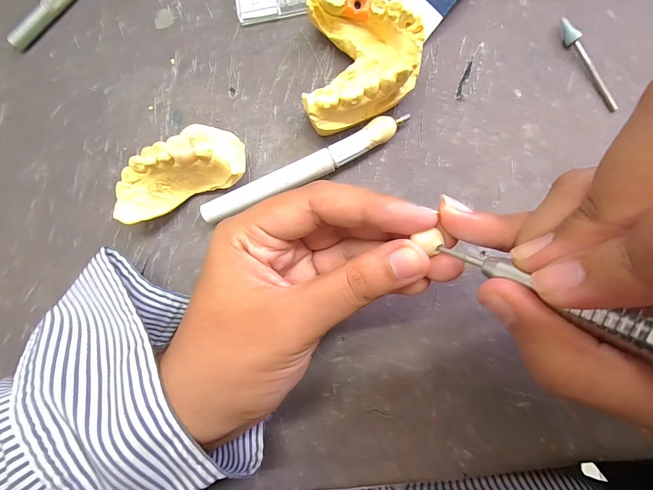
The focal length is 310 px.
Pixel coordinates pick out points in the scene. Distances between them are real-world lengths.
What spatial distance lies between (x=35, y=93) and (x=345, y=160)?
189 millimetres

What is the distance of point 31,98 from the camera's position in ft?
0.597

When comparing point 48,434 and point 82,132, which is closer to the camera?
point 48,434

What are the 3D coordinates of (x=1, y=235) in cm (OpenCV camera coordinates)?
(-19.6, -0.6, 18.6)

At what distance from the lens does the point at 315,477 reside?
0.569 ft

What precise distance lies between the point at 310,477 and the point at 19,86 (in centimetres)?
28.3

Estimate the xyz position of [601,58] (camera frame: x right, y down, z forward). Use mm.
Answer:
(130, -88, 146)

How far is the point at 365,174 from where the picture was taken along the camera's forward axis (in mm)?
162

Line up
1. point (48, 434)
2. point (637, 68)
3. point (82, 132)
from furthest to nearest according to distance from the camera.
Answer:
point (82, 132), point (637, 68), point (48, 434)

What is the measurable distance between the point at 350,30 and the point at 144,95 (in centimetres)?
11.7

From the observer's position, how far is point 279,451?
6.87 inches

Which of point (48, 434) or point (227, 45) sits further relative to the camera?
point (227, 45)

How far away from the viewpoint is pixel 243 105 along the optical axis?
6.56 inches

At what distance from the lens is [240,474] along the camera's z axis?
0.432 ft

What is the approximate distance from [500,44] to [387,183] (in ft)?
0.280

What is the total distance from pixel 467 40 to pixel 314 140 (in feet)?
0.292

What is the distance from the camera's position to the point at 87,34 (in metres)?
0.174

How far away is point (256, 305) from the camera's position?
4.35 inches

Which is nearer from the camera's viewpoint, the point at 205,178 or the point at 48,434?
the point at 48,434

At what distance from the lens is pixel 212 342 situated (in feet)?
0.355

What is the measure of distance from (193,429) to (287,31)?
0.617 ft

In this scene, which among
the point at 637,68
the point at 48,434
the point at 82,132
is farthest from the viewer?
the point at 82,132

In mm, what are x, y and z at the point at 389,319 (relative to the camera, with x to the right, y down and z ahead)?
(33, 39, 164)
